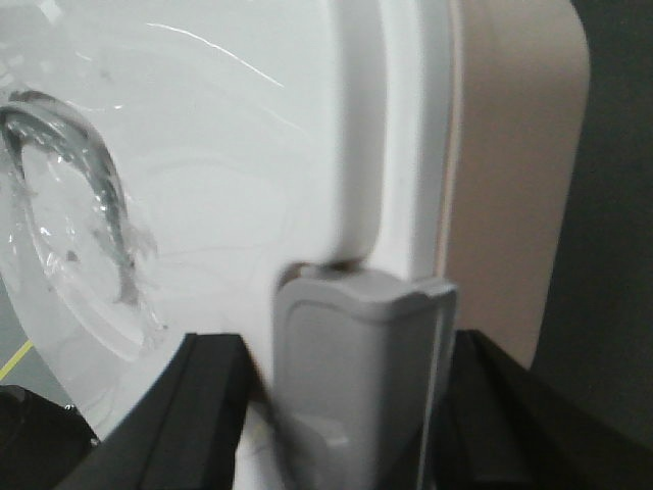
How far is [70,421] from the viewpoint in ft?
1.288

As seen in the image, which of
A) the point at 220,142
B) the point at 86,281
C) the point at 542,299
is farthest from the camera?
the point at 86,281

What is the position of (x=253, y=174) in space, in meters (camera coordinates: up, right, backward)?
(0.010, -0.013, -0.092)

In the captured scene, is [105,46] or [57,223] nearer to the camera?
[105,46]

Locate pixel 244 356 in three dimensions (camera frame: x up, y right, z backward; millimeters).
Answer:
(-26, -16, -102)

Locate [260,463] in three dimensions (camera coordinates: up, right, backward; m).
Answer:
(-0.050, -0.014, -0.110)

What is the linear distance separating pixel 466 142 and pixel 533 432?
45mm

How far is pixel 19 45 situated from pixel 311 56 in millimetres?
113

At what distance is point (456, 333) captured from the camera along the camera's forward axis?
0.322ft

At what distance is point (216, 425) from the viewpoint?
0.078 metres

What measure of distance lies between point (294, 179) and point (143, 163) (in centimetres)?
5.1

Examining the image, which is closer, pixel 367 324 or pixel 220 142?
pixel 367 324

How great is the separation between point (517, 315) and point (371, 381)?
0.182ft

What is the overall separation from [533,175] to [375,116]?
41mm

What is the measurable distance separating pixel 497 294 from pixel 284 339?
4.8cm

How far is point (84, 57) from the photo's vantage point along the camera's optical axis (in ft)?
0.411

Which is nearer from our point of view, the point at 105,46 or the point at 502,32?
the point at 502,32

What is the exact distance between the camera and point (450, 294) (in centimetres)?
8.3

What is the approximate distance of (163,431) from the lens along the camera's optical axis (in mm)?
79

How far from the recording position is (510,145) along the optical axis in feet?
0.298

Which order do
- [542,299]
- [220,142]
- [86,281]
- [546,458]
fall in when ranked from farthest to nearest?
[86,281] → [542,299] → [220,142] → [546,458]

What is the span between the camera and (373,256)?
0.280 feet

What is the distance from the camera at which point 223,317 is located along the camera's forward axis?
112 mm
